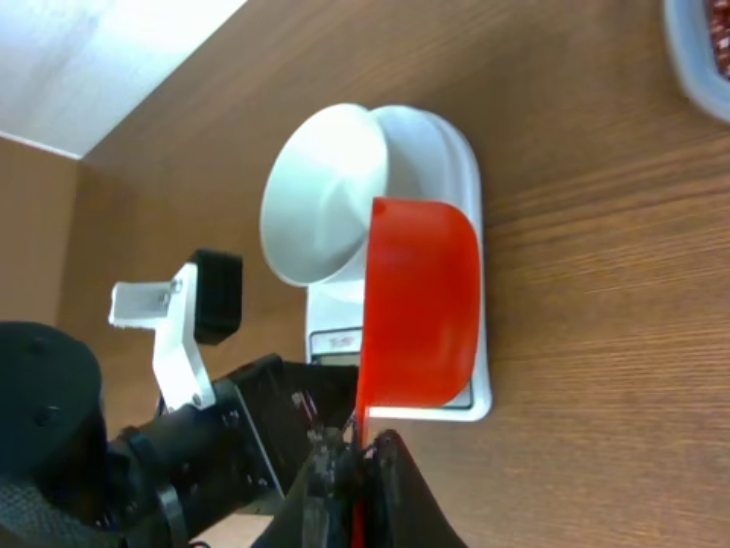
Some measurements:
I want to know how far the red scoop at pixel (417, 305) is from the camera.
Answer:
11.1 centimetres.
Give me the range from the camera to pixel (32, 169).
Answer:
94.3 centimetres.
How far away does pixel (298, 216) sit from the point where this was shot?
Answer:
36.8 centimetres.
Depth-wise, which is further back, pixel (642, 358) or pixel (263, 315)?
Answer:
Pixel (263, 315).
